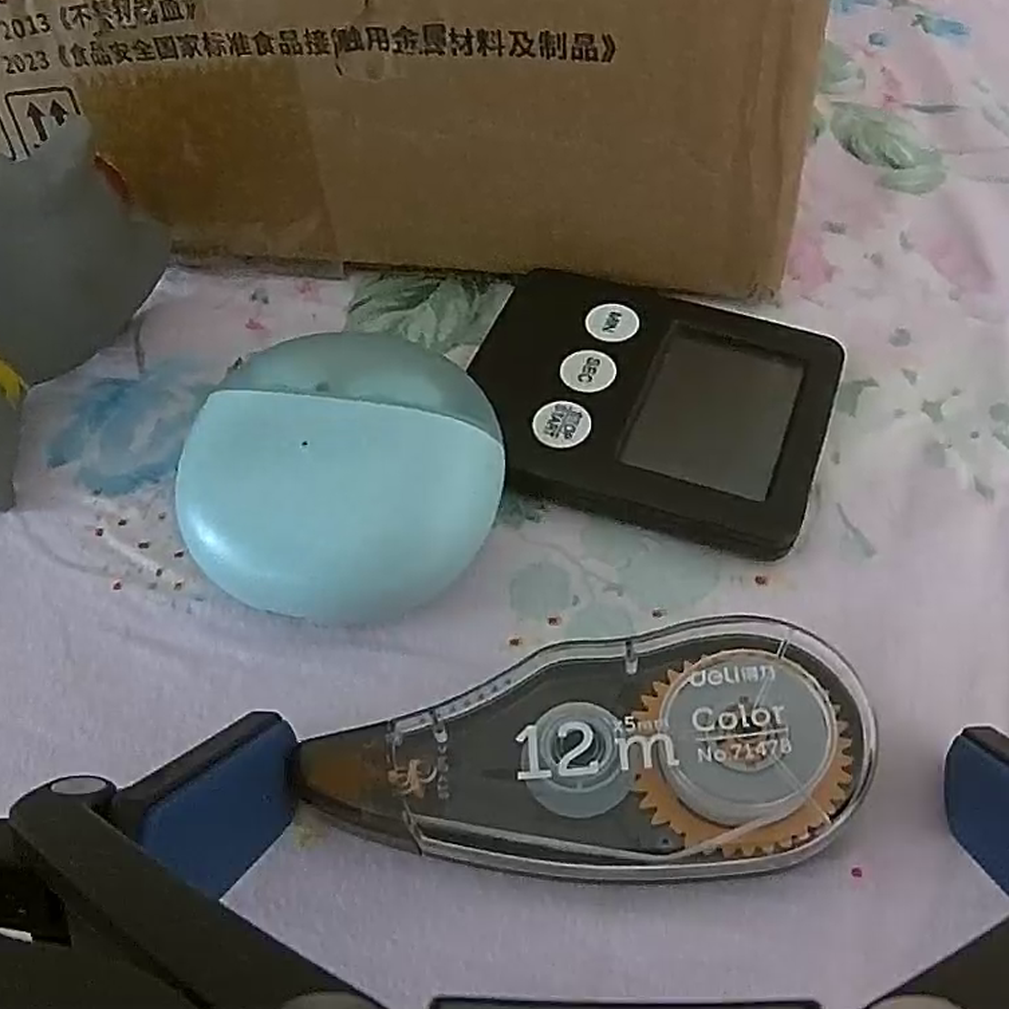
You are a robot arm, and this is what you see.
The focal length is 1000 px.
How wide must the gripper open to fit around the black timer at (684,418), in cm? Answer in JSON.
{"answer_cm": 6.7}
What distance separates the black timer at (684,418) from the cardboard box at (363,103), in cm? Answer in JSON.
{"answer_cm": 8.6}
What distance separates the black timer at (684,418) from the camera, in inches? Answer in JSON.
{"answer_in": 7.2}
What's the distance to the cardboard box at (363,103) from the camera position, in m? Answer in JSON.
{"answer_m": 0.176}
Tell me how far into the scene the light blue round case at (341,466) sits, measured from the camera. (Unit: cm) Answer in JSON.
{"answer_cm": 15.4}
